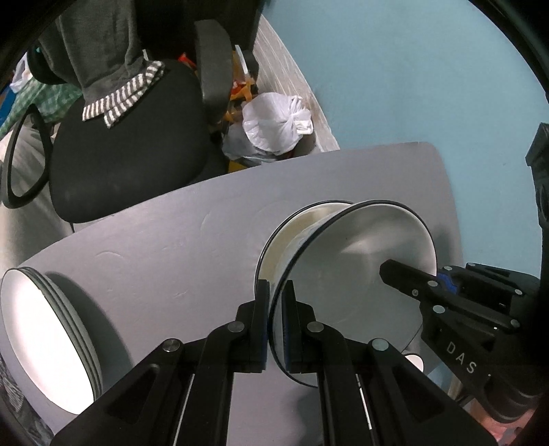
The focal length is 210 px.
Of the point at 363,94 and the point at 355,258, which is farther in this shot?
the point at 363,94

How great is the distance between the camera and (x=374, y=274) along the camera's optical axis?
0.482 feet

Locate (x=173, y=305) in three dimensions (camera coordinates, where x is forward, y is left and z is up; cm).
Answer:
(16.2, 8.8, -6.5)

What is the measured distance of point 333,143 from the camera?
21.11 inches

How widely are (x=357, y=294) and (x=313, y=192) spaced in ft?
0.328

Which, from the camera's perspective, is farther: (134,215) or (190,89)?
(190,89)

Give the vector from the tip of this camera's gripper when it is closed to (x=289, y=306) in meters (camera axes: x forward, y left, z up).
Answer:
(-0.036, -0.007, -0.001)

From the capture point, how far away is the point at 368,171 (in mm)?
208

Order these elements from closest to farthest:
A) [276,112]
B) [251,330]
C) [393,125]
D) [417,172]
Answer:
1. [251,330]
2. [417,172]
3. [393,125]
4. [276,112]

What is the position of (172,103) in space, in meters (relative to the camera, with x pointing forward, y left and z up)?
(0.373, 0.230, 0.290)

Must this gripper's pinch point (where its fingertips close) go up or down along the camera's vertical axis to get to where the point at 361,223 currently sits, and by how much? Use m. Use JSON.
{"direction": "up", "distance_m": 0.040}

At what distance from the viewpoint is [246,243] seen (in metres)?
0.179

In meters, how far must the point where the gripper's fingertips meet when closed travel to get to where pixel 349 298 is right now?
0.064

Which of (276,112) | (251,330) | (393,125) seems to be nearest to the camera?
(251,330)

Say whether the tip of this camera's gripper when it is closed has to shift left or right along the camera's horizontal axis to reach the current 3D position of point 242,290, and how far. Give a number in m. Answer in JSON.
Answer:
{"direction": "left", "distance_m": 0.027}

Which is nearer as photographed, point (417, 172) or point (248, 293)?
point (248, 293)

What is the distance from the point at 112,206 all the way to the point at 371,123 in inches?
23.10

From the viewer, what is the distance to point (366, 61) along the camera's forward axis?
11.39 inches

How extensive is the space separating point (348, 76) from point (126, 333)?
58.5 cm

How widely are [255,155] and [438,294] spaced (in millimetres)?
618

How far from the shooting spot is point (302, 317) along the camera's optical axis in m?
0.089

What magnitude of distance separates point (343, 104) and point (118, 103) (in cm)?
55.2

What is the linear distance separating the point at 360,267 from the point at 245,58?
3.237 feet

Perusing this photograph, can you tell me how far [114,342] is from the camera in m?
0.144

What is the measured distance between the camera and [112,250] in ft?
0.497

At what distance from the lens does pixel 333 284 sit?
5.80 inches

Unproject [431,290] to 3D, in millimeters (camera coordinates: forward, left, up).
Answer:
(92, -89, -33)
